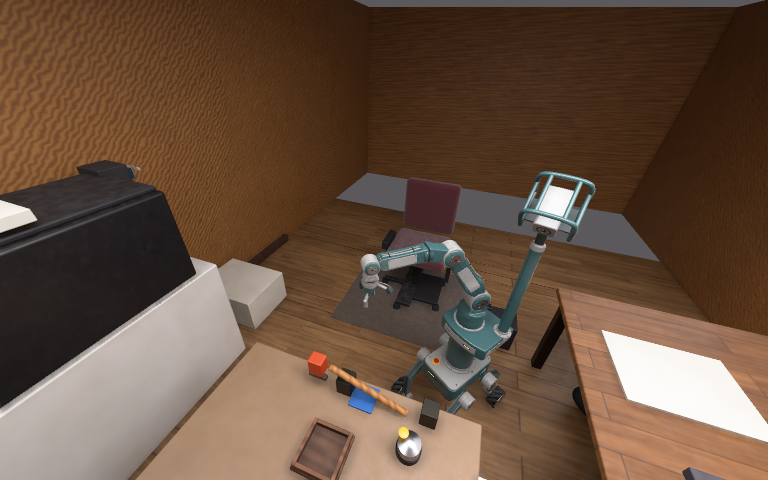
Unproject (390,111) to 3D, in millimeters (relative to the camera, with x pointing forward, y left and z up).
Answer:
(5133, -119, 2345)

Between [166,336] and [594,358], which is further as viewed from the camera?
[166,336]

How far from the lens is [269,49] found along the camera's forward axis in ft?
8.975

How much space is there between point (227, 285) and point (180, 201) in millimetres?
776

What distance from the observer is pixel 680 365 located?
4.748 feet

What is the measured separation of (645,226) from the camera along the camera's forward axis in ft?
13.215

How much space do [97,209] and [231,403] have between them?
100.8cm

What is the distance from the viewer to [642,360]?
1463mm

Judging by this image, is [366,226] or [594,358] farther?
[366,226]

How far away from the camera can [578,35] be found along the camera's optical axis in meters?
3.820

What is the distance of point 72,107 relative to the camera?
1533mm

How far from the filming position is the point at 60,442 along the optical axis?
122.0 centimetres

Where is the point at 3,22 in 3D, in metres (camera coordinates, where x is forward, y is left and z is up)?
(1.266, 1.713, 0.979)

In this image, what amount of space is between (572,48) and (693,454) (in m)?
4.690

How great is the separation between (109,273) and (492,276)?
313.5cm

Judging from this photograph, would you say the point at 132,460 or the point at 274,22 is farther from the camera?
the point at 274,22

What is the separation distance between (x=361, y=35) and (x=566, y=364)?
5.060 meters

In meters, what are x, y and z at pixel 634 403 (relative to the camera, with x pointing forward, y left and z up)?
(1.286, -1.146, -0.748)

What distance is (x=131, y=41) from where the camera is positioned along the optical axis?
1.714m

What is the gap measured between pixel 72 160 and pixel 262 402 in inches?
67.55

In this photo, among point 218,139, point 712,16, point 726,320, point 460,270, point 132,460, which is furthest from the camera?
point 712,16

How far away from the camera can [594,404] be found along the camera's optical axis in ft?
4.182

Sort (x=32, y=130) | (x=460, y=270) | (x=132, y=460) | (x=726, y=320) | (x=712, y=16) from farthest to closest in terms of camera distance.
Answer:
(x=712, y=16) > (x=726, y=320) > (x=132, y=460) > (x=32, y=130) > (x=460, y=270)
